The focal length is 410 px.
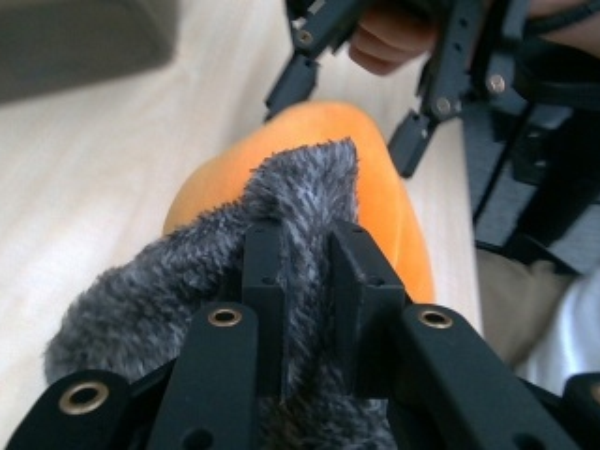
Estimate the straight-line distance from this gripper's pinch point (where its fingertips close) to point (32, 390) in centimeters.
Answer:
16.1

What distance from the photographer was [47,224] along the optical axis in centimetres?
23.0

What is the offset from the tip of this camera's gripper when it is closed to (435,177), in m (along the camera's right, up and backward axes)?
(0.102, 0.044, -0.204)

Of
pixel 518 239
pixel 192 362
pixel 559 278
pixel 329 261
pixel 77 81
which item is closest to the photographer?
pixel 192 362

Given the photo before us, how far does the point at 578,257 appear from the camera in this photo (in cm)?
122.4

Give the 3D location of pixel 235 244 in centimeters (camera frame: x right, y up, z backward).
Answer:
(-1.5, -0.5, -9.5)

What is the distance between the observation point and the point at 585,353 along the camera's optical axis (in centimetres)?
33.1

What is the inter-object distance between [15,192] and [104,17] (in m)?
0.163

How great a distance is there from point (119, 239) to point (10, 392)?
0.094 meters

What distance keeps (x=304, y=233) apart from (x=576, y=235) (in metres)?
1.430

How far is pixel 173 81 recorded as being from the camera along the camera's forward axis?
0.320 metres

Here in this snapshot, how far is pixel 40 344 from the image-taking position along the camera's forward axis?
19.4cm

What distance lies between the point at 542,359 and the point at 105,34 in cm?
43.7

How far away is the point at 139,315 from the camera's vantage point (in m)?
0.092

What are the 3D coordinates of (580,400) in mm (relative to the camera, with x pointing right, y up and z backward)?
(38, -24, -58)

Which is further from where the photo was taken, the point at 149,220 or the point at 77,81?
the point at 77,81

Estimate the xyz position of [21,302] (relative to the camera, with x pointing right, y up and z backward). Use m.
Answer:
(-0.147, -0.041, -0.203)

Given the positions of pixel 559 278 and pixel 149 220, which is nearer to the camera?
pixel 149 220

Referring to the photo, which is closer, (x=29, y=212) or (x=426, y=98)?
(x=426, y=98)

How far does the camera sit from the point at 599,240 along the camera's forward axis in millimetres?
1274

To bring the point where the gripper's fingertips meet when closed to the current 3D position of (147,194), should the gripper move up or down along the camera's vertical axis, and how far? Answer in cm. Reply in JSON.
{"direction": "up", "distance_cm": 2.8}

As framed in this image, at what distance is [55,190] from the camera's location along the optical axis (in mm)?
244

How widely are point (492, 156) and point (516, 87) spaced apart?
117.5 cm

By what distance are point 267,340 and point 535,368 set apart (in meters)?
0.345

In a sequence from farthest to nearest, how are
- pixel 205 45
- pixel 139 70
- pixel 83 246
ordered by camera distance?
pixel 205 45, pixel 139 70, pixel 83 246

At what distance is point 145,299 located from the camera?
91 mm

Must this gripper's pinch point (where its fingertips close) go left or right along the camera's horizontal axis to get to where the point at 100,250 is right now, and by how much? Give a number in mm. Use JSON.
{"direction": "left", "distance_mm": 117}
